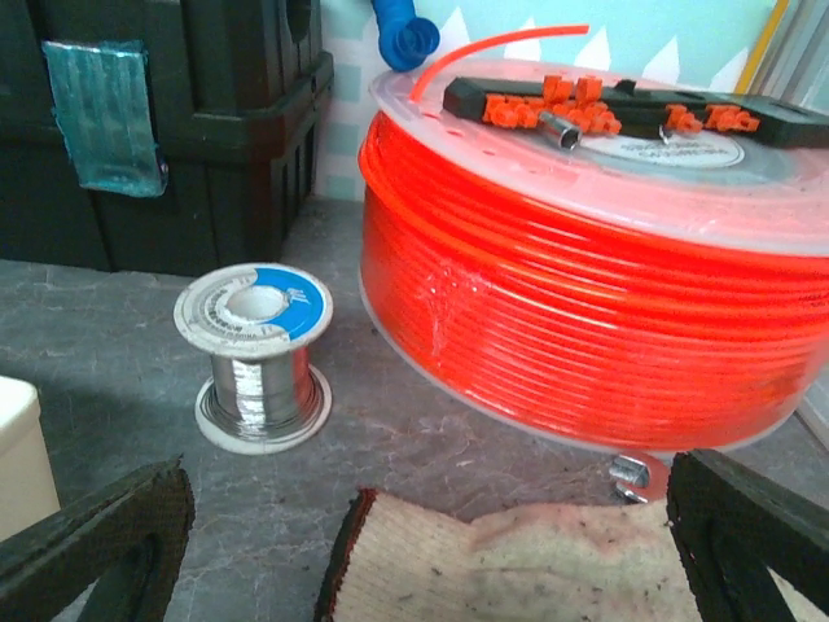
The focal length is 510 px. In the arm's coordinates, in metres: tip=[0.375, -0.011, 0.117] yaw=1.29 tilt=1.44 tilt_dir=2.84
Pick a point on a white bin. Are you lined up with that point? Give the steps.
White bin: pixel (27, 485)
Where the gripper would land, going straight down: below the image
Gap right in the image ≈ -0.104 m
Gap up in the image ≈ 0.026 m
Image right, in the arm's axes = (cos(yaw), sin(yaw)) = (cos(1.29), sin(1.29)) = (0.277, 0.961)
Image up, in the arm's axes = (-sin(yaw), cos(yaw)) = (-0.961, 0.277)
Move = gap right × image right + gap up × image up = -0.104 × (0.277, 0.961) + 0.026 × (-0.961, 0.277) = (-0.054, -0.093) m
New position = tip + move = (0.375, -0.011) + (-0.054, -0.093) = (0.321, -0.104) m
Distance to move = √((-0.054)² + (-0.093)²) = 0.108 m
Lined up (within 0.02 m)? 0.108 ≥ 0.02, so no
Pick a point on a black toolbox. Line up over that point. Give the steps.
Black toolbox: pixel (240, 71)
Where the gripper would land, going straight down: below the image
Gap right in the image ≈ -0.092 m
Gap up in the image ≈ 0.207 m
Image right, in the arm's axes = (cos(yaw), sin(yaw)) = (cos(1.29), sin(1.29)) = (0.277, 0.961)
Image up, in the arm's axes = (-sin(yaw), cos(yaw)) = (-0.961, 0.277)
Move = gap right × image right + gap up × image up = -0.092 × (0.277, 0.961) + 0.207 × (-0.961, 0.277) = (-0.224, -0.031) m
New position = tip + move = (0.375, -0.011) + (-0.224, -0.031) = (0.151, -0.042) m
Distance to move = √((-0.224)² + (-0.031)²) = 0.226 m
Lined up already (within 0.02 m)? 0.226 ≥ 0.02, so no
